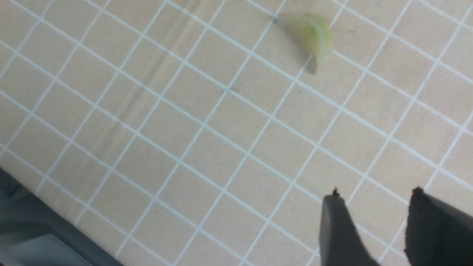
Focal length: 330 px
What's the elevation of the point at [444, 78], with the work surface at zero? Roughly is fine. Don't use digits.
zero centimetres
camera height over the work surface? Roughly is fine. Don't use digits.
thirty centimetres
